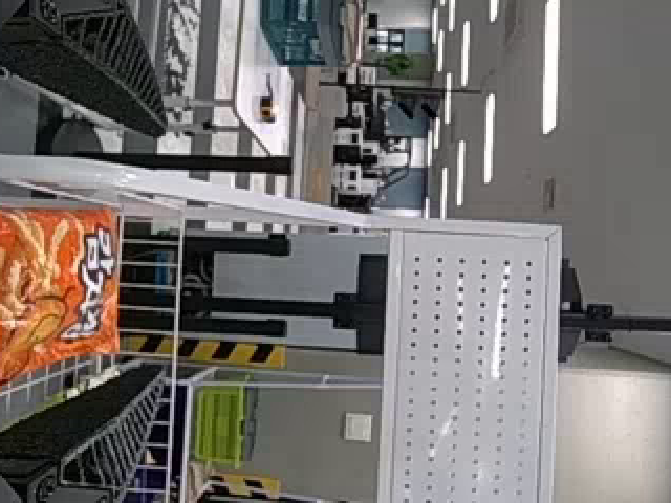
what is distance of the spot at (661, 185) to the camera Around 248 cm.
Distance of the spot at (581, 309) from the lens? The camera is 138 cm from the spot at (581, 309).
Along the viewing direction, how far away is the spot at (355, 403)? Around 219 cm.
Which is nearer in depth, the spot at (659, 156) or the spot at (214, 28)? It looks like the spot at (659, 156) is nearer.
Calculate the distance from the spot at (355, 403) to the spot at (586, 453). Around 109 cm.
